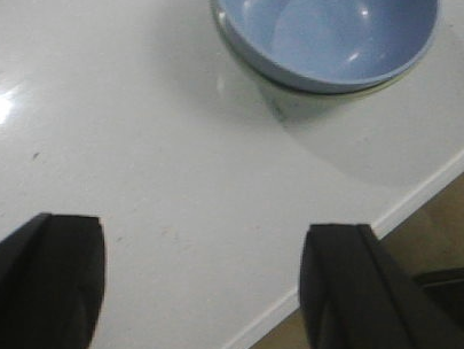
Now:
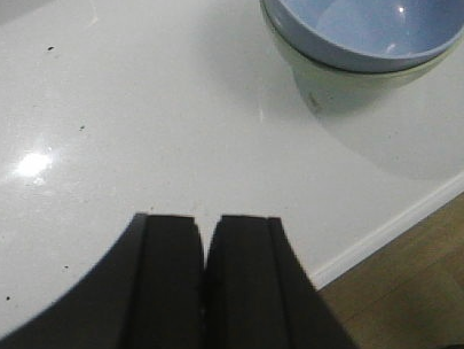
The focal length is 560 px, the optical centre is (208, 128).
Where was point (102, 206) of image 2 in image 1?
hidden
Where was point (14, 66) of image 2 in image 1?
out of view
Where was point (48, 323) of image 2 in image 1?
on the gripper
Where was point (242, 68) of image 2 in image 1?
[201, 74]
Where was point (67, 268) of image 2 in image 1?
hidden
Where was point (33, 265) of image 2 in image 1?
hidden
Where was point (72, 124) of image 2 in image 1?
[25, 151]
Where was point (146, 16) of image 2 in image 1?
[92, 20]
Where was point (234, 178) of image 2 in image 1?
[200, 199]
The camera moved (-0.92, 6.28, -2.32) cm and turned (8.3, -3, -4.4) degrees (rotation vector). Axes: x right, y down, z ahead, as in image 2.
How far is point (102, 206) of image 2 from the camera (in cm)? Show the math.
In image 1: hidden, so can't triangulate
Depth ~ 36.4 cm
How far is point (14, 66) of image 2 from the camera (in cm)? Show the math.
In image 1: out of view, so can't triangulate
Depth ~ 41.9 cm
